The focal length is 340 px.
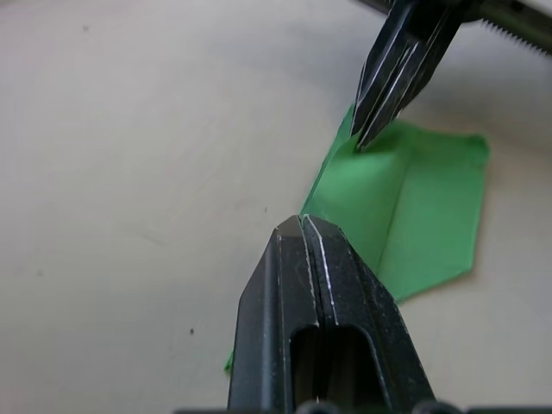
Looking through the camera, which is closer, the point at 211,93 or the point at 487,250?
the point at 487,250

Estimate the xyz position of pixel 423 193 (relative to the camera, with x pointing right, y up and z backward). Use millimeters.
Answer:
(63, 5, -146)

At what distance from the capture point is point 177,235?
0.13 m

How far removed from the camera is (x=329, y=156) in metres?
0.15

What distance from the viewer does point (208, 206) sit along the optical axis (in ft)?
0.44

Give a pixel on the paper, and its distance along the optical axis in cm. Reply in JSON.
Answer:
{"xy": [423, 216], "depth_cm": 14.0}

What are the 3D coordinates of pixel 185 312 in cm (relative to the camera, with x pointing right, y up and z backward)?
(-2.9, -3.4, -11.0)

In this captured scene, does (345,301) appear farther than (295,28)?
No

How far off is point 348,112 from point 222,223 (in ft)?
0.28

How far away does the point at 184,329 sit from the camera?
0.11 meters

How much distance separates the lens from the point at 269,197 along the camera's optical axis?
0.457ft

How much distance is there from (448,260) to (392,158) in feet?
0.17

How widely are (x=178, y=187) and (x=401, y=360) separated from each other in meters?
0.11

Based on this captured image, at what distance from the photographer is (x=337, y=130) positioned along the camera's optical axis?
6.29 inches

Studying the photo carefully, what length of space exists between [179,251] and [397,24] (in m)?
0.13

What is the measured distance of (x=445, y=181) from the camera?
0.485 feet

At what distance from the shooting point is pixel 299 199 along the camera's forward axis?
13.9 cm
